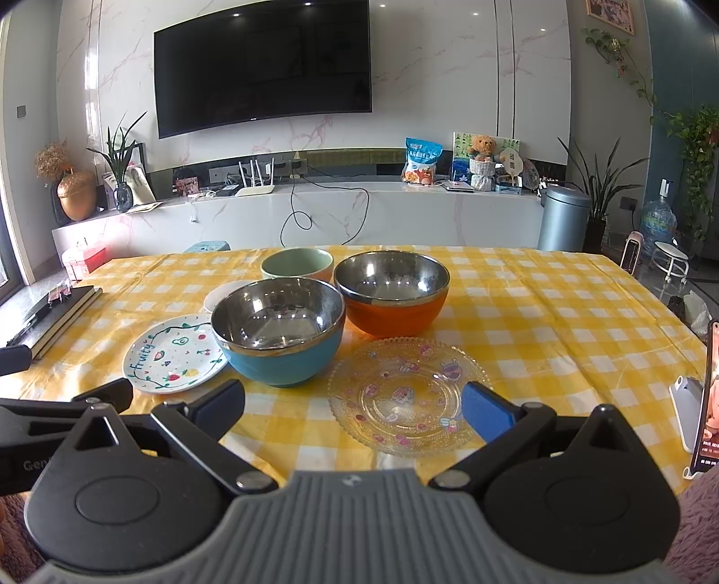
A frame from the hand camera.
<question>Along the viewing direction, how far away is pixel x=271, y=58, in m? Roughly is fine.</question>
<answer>1.3 m</answer>
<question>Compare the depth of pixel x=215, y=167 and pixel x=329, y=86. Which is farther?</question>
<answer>Pixel x=215, y=167</answer>
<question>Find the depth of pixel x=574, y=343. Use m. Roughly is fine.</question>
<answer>0.3 m</answer>
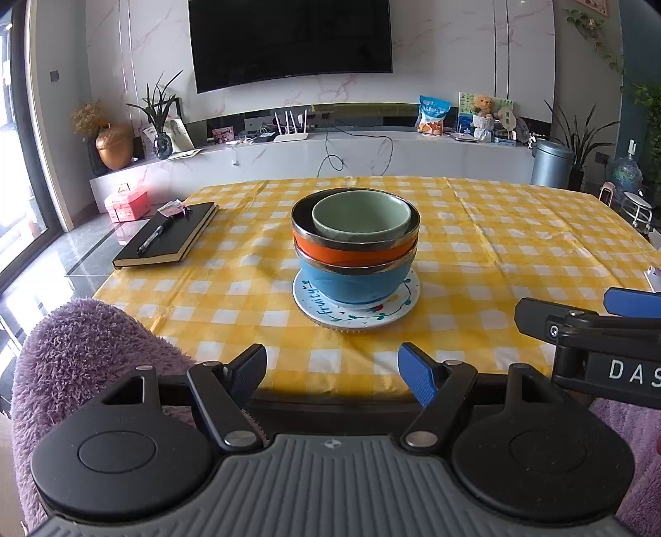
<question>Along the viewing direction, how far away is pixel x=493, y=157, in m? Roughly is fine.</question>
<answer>1.5 m</answer>
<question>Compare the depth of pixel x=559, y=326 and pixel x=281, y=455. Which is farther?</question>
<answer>Pixel x=559, y=326</answer>
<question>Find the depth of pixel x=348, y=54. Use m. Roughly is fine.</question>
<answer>1.4 m</answer>
